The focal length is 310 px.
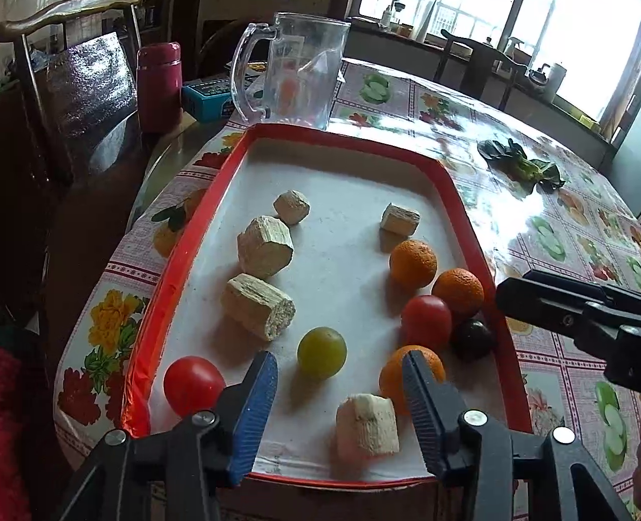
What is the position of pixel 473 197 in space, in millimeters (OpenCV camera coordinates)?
(182, -77, 336)

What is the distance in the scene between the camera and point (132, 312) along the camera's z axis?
0.169 meters

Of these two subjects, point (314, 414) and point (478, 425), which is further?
point (314, 414)

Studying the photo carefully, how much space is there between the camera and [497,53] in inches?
43.12

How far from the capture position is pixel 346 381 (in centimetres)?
16.2

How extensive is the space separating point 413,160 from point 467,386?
23.8 cm

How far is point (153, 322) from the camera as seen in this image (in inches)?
5.45

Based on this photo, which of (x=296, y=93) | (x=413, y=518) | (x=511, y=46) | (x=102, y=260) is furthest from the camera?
(x=511, y=46)

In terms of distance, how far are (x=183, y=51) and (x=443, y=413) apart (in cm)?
194.2

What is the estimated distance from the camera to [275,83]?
0.288 metres

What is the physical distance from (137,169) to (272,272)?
255 millimetres

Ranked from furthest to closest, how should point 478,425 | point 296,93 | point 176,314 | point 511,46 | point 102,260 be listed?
point 511,46
point 296,93
point 102,260
point 176,314
point 478,425

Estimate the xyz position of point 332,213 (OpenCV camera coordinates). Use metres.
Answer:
(0.010, -0.039, 0.258)

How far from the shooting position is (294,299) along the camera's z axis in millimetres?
194

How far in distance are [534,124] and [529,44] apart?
501mm

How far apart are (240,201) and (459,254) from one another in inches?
7.40

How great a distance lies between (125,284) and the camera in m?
0.181

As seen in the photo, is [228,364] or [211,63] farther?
[211,63]

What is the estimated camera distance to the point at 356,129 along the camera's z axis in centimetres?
39.6

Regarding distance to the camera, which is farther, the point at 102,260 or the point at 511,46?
the point at 511,46

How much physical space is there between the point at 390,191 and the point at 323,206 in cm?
7.9

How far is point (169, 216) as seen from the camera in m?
0.229

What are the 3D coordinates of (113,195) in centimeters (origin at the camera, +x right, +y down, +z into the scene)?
(-22.7, -7.4, 28.1)
